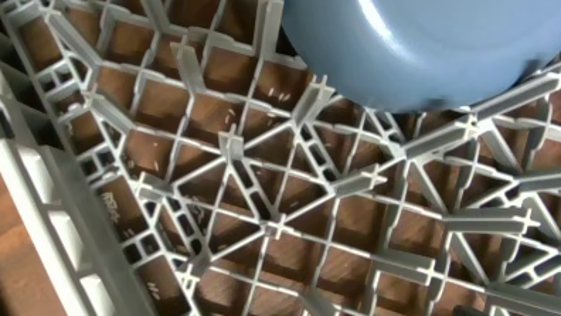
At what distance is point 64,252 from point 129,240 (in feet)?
0.262

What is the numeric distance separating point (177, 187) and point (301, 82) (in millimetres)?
110

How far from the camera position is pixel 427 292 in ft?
1.013

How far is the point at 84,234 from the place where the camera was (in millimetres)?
249

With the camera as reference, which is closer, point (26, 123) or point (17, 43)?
point (26, 123)

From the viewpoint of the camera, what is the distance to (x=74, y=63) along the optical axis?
1.005ft

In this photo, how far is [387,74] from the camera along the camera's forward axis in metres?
0.253

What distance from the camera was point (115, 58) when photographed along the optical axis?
317 millimetres

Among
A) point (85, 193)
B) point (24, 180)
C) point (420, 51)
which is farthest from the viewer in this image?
point (85, 193)

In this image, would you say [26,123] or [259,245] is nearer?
[26,123]

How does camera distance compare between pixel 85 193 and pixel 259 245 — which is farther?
pixel 259 245

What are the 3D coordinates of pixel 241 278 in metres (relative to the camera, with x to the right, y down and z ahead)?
(-0.026, 0.079, 0.300)

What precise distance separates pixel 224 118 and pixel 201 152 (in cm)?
2.9

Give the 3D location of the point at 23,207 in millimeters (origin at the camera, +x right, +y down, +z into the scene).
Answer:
(-126, 24, 210)

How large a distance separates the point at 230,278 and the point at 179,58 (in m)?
0.147

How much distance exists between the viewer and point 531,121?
321 millimetres

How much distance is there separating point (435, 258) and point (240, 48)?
19.0 centimetres

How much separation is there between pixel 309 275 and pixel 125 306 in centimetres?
12.2

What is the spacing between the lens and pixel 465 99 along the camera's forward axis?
27.5 centimetres

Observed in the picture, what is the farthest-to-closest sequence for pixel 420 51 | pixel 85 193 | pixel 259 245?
pixel 259 245, pixel 85 193, pixel 420 51

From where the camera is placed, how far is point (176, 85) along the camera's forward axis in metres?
0.312

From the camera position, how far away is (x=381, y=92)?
0.874 ft

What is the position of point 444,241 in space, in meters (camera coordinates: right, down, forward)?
(0.104, 0.054, 0.313)
